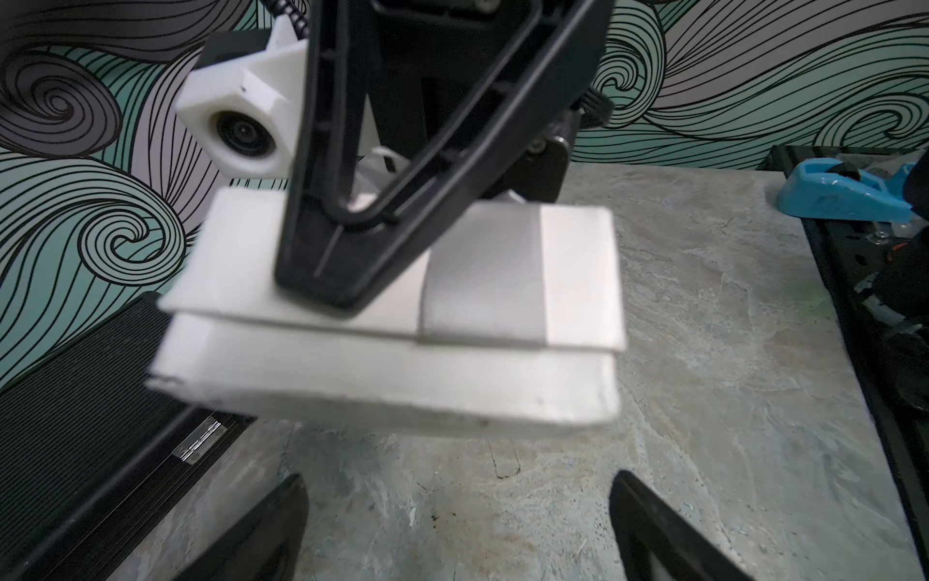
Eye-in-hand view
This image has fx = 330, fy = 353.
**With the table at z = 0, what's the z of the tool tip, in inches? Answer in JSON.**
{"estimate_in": 6.5}

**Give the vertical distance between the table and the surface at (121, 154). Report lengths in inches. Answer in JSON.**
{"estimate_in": 6.4}

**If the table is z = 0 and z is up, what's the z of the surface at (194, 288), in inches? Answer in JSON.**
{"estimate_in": 9.3}

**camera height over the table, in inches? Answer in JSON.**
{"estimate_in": 10.5}

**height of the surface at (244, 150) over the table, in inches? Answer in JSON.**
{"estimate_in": 8.9}

